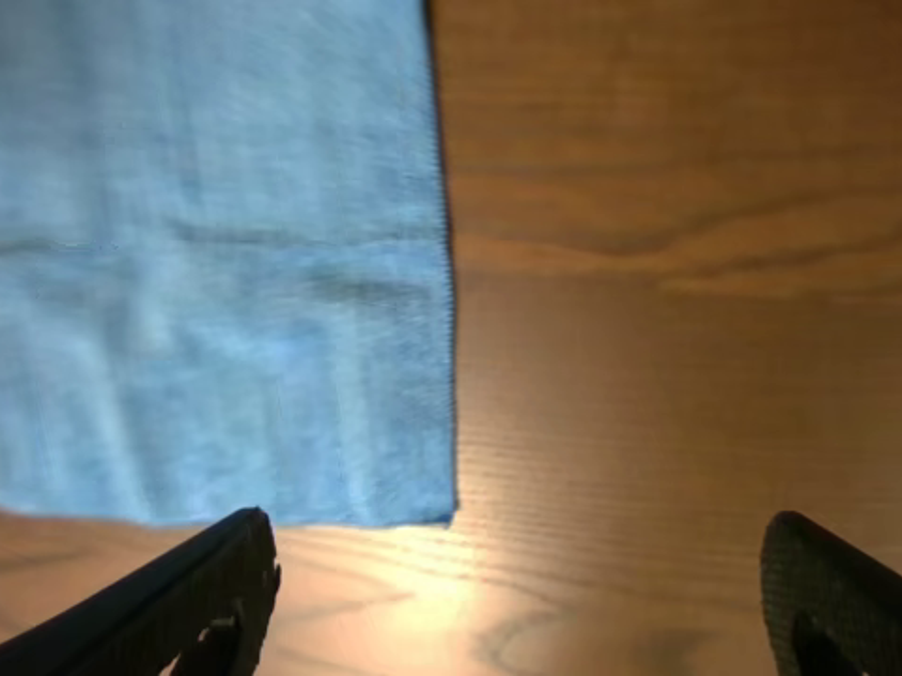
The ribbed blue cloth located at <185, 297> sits 0.278 m from the gripper's fingertips.
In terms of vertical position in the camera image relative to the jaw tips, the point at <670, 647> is further down.
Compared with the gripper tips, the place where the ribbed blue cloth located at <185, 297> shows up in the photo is higher.
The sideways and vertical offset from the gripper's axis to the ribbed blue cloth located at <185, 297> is 0.168 m left and 0.040 m down.
